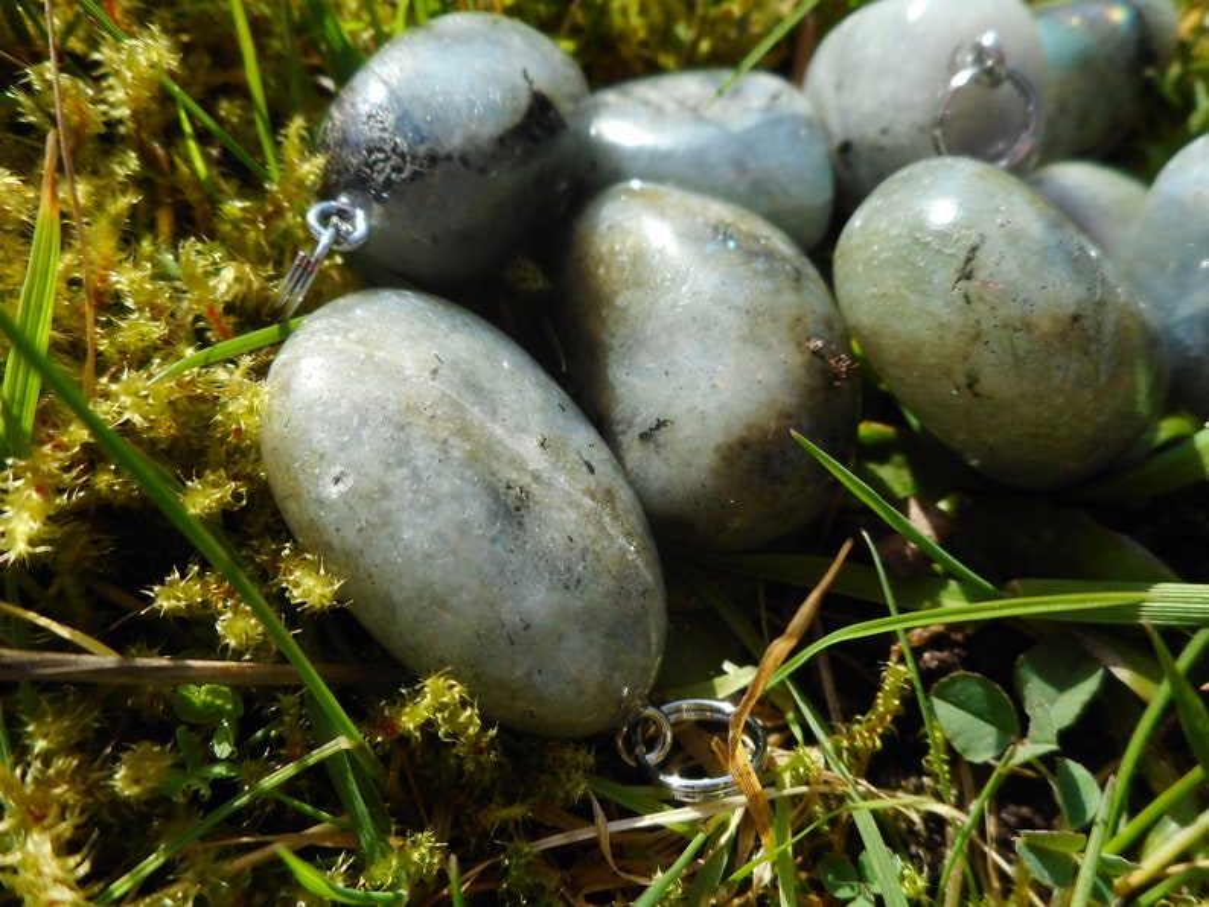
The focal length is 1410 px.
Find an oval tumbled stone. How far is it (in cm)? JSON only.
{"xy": [466, 509], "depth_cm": 7.7}
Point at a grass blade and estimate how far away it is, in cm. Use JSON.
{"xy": [218, 819], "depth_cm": 7.3}
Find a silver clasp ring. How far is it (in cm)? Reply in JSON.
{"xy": [660, 741], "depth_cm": 8.3}
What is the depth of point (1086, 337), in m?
0.081
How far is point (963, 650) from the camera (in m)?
0.085
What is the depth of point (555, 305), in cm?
9.3
